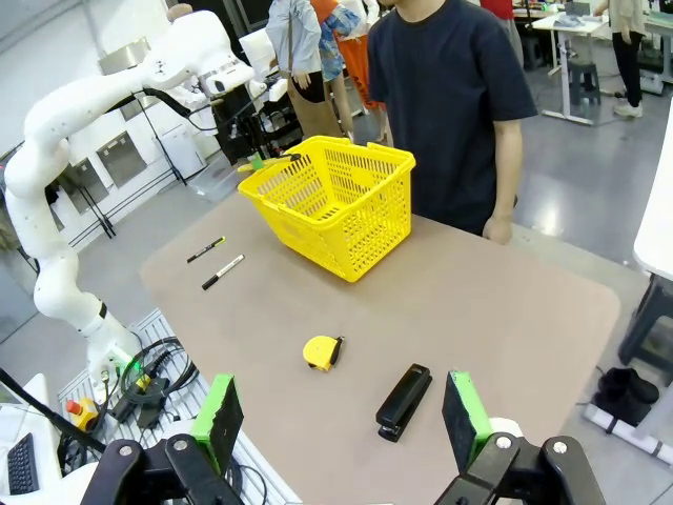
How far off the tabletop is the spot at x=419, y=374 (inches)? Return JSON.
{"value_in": 1.5}
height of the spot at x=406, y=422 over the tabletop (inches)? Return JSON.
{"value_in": 0.8}
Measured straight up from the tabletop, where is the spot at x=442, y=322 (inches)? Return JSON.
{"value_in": 0.0}
